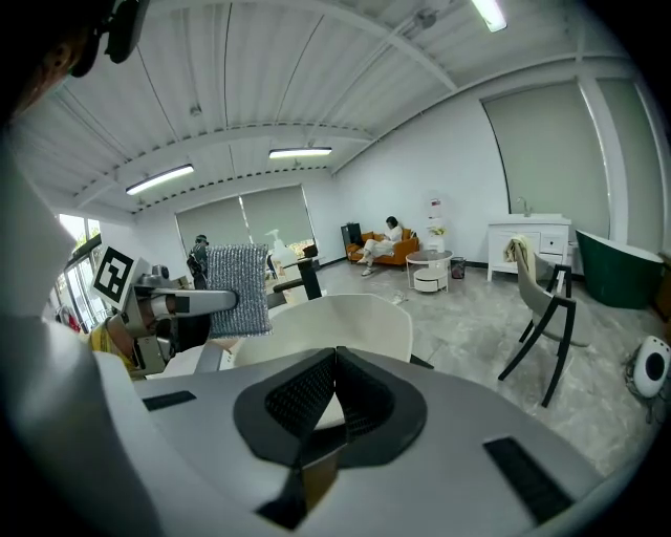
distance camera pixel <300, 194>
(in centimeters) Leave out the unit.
415.7
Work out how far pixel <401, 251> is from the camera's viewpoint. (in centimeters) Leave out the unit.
279.6
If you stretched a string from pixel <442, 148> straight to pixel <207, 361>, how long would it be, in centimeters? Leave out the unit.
344.1
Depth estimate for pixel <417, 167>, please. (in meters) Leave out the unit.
2.408
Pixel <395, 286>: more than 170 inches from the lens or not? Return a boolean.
False
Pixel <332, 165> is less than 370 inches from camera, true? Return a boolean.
True
